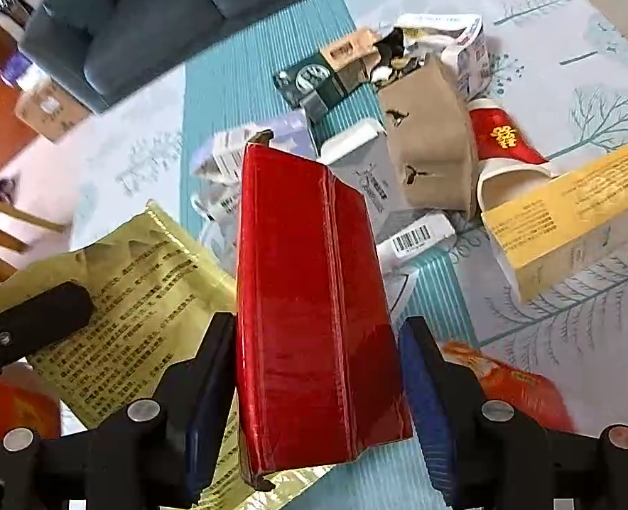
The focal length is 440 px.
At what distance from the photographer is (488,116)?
26.3cm

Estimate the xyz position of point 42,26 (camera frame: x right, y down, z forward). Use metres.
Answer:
(-1.045, -0.848, 1.260)

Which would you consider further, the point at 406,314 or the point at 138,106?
the point at 138,106

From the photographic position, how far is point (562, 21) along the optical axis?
323mm

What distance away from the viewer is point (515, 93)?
0.317 metres

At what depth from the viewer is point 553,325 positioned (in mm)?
244

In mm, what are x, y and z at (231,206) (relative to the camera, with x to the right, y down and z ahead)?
(-70, -41, 364)

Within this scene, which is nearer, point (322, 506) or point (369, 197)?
point (322, 506)

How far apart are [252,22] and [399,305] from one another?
1422 millimetres

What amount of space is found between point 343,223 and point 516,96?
274 millimetres

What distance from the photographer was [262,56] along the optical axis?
1.536 ft

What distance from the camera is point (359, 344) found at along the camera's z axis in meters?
0.108

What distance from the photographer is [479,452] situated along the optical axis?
0.233 feet

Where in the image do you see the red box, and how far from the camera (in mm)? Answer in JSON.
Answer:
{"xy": [310, 310], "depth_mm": 105}

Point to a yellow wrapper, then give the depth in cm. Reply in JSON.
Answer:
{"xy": [129, 295], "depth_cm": 17.0}

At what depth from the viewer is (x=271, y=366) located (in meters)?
0.094

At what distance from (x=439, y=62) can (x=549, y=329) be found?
0.180m

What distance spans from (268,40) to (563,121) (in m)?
0.349

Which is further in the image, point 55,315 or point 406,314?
point 406,314
